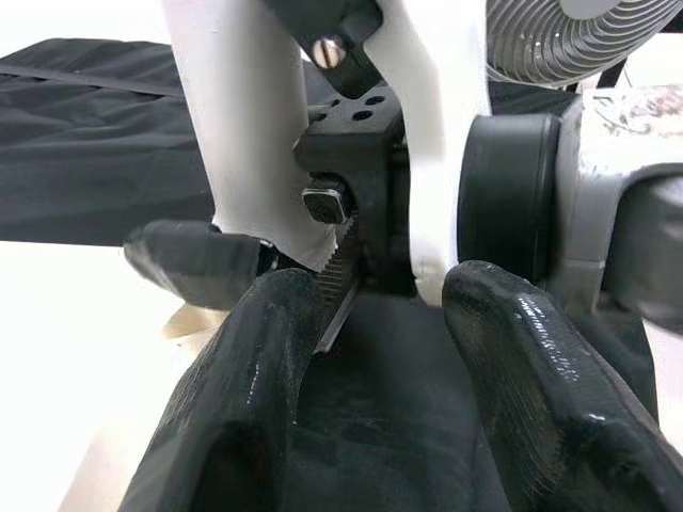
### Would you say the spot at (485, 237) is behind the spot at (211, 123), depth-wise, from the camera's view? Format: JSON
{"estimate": false}

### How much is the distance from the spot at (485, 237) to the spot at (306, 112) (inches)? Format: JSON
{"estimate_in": 2.7}

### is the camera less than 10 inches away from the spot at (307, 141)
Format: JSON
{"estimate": true}

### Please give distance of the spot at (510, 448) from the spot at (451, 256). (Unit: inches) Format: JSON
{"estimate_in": 1.9}

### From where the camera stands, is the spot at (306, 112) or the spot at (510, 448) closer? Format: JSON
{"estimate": "spot at (510, 448)"}

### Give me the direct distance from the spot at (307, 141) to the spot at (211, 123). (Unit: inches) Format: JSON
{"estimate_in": 1.3}

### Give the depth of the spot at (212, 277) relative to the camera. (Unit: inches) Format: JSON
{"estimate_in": 4.5}

